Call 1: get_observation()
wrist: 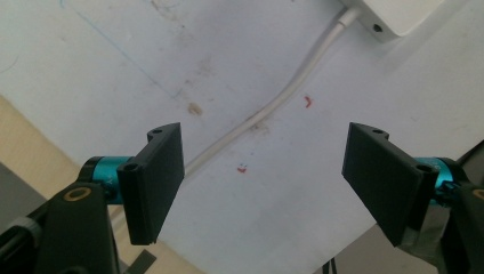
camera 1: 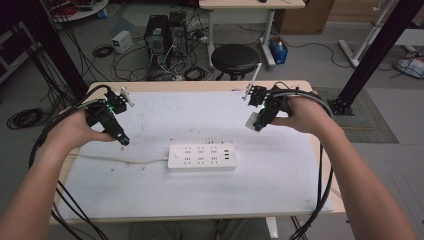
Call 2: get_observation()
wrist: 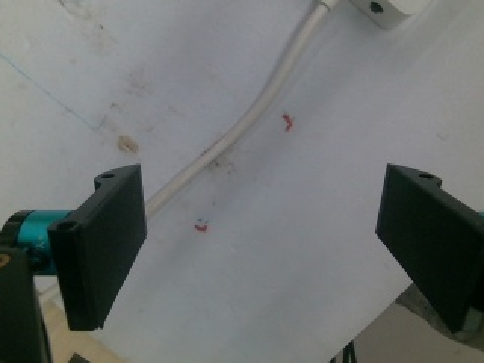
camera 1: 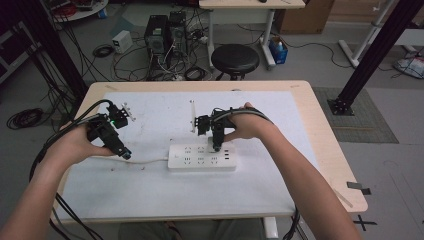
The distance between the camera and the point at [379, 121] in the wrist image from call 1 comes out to two hundred forty millimetres.
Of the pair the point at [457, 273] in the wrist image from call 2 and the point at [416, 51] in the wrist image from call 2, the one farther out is the point at [416, 51] in the wrist image from call 2.
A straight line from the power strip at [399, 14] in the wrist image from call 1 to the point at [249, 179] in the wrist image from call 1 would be one hundred ninety-eight millimetres long.
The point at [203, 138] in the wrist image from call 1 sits two hundred fifty-seven millimetres from the camera.
